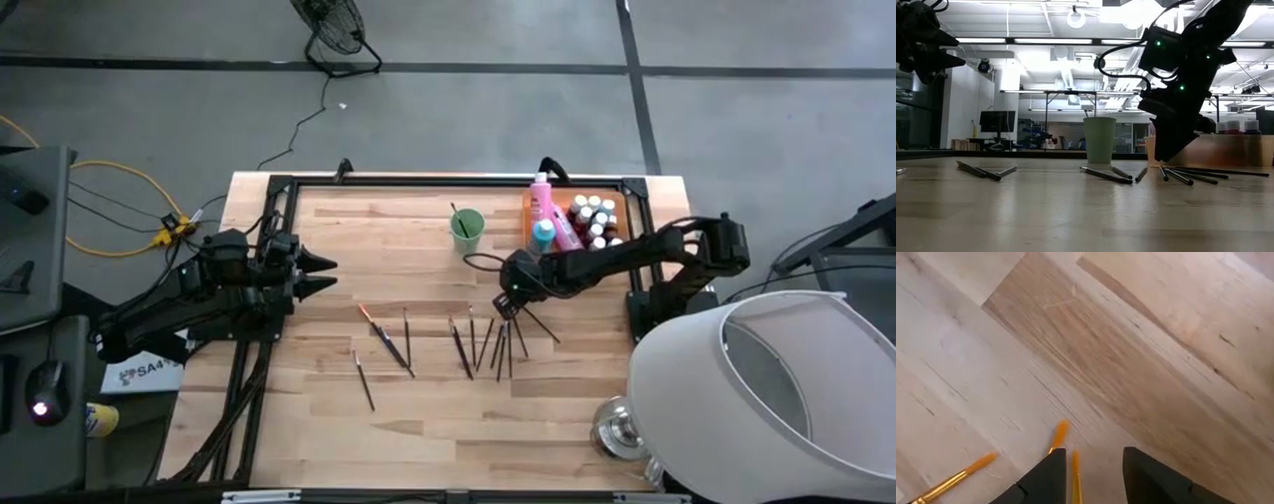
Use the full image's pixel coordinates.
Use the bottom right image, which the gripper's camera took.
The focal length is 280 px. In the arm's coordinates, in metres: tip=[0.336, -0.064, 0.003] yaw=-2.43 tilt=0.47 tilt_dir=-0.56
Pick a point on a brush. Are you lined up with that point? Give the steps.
Brush: at (1075, 492)
Going straight down, the gripper lands at: (1101, 453)
Gap right in the image ≈ -0.010 m
Gap up in the image ≈ -0.016 m
Image right, in the arm's axes = (cos(yaw), sin(yaw)) = (cos(-2.43), sin(-2.43)) = (-0.757, -0.653)
Image up, in the arm's axes = (-sin(yaw), cos(yaw)) = (0.653, -0.757)
Move = gap right × image right + gap up × image up = -0.010 × (-0.757, -0.653) + (-0.016) × (0.653, -0.757) = (-0.003, 0.019) m
Target = tip + move = (0.336, -0.064) + (-0.003, 0.019) = (0.333, -0.045) m
Length of the move = √((-0.003)² + 0.019²) = 0.019 m
Lined up (within 0.02 m)? 0.019 < 0.02, so yes
